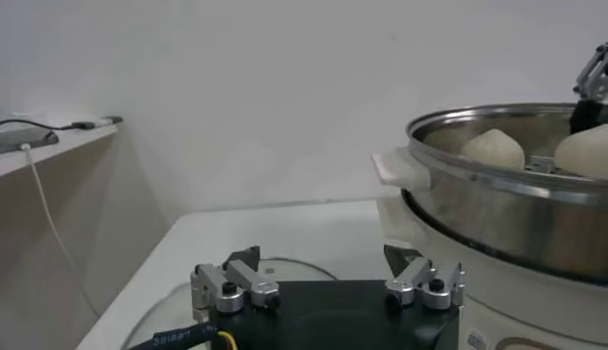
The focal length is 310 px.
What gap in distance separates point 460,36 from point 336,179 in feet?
1.161

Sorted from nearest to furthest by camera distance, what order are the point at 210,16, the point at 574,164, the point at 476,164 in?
the point at 476,164 < the point at 574,164 < the point at 210,16

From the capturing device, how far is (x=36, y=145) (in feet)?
1.489

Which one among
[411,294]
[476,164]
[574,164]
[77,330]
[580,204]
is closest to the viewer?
[411,294]

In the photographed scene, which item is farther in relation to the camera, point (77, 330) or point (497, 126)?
point (77, 330)

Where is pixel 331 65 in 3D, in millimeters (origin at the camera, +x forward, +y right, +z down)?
(592, 51, -217)

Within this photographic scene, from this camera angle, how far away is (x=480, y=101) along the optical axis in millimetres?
606

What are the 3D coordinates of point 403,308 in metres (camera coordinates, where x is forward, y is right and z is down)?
(0.149, 0.047, 0.061)

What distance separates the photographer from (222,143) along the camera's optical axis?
0.653 meters

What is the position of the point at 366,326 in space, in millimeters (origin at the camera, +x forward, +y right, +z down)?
(135, 27, 63)

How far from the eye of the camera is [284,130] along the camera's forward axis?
0.641 metres

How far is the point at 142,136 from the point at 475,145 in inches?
24.02

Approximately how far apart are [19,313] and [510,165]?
45.87 inches

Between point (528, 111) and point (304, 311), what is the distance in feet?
1.408

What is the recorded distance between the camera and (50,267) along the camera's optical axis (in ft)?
2.545

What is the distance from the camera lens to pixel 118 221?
28.51 inches

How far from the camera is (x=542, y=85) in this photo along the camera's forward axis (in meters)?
0.591

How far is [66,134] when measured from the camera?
1.743 feet

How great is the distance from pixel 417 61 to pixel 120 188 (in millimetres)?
677

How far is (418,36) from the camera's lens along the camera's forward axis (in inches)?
22.42

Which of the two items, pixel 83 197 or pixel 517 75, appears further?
pixel 83 197

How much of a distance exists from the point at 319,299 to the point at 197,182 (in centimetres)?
58.3
